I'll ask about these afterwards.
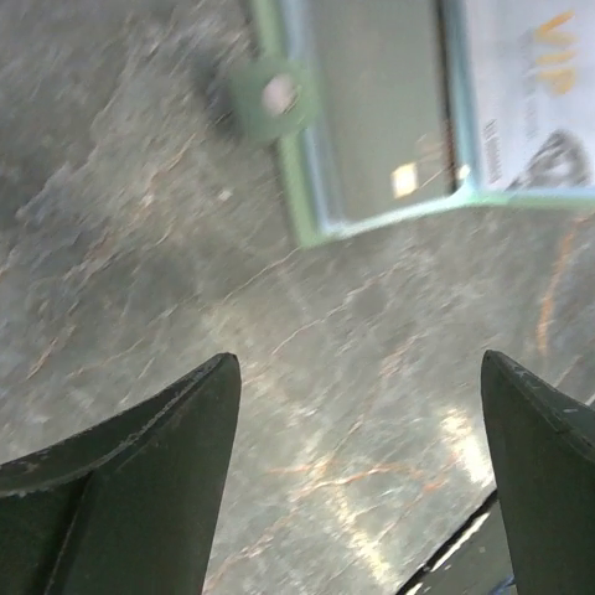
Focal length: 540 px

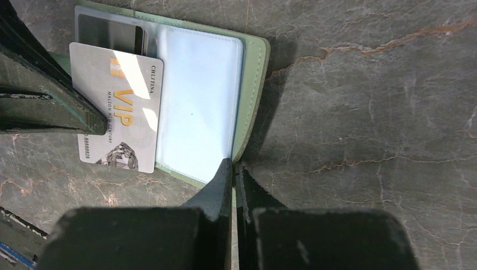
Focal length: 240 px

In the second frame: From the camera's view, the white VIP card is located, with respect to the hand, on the left.
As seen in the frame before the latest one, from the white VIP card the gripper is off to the left.
